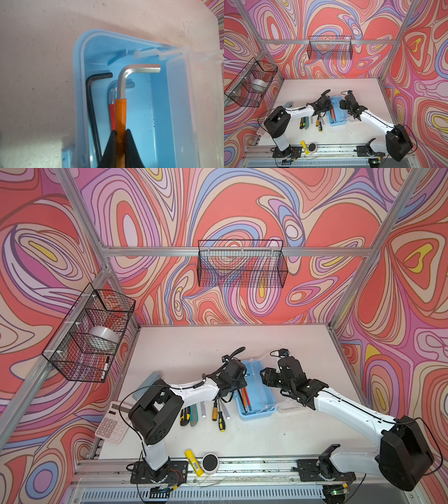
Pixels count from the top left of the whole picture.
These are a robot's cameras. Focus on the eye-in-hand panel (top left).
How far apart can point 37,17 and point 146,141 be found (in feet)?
0.81

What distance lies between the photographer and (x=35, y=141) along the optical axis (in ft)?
0.38

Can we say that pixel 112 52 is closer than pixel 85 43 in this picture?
No

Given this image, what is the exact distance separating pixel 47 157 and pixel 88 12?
19.5 centimetres

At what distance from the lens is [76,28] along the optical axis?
14.1 cm

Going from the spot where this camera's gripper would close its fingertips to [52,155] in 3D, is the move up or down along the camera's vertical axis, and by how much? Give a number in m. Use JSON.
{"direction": "down", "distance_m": 0.032}

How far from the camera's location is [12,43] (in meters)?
0.11

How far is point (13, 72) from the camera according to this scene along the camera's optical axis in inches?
4.38

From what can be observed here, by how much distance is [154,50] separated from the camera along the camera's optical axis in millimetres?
105

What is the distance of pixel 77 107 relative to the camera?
2.81 inches

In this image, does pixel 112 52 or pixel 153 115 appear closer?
pixel 112 52

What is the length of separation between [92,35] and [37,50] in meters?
0.09

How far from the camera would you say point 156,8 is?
22.1 cm

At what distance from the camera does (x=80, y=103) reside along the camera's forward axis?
71mm

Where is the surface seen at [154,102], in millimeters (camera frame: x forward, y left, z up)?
(189, -88, -35)

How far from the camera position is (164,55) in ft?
0.34

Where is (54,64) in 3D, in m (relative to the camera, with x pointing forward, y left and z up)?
(0.127, 0.074, 0.023)

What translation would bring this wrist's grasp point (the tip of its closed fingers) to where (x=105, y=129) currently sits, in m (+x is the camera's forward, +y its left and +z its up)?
(0.053, 0.016, -0.016)

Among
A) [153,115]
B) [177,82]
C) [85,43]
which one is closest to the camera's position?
[85,43]

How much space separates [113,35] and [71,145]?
13.8cm

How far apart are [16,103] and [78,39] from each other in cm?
10.1

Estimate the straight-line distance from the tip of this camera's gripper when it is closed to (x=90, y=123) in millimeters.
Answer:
56

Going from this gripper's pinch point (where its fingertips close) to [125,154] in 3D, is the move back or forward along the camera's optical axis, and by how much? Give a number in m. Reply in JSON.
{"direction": "back", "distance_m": 0.027}

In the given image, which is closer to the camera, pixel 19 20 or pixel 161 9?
pixel 19 20

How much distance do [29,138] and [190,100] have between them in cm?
17.6

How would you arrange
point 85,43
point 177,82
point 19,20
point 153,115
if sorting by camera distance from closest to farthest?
point 85,43
point 177,82
point 19,20
point 153,115

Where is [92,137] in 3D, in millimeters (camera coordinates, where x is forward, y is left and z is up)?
(138, 27, -72)
